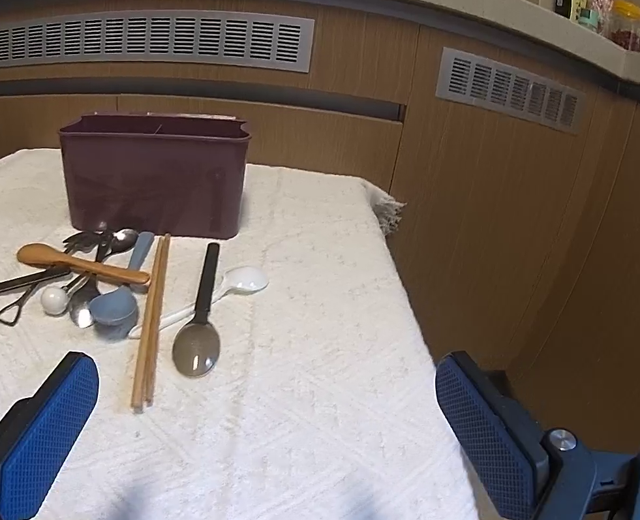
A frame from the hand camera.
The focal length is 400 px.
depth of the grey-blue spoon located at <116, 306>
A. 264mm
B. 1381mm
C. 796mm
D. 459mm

A. 264mm

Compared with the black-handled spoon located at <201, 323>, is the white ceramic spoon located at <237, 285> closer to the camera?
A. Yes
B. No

B. No

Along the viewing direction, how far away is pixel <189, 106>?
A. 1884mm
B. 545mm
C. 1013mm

B. 545mm

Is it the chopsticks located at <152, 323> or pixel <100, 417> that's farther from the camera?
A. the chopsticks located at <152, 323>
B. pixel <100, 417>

A. the chopsticks located at <152, 323>

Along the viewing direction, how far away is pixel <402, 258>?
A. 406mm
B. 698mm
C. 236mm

B. 698mm

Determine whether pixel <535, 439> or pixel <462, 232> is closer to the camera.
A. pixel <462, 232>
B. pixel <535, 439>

B. pixel <535, 439>

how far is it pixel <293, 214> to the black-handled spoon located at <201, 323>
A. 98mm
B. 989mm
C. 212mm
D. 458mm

C. 212mm

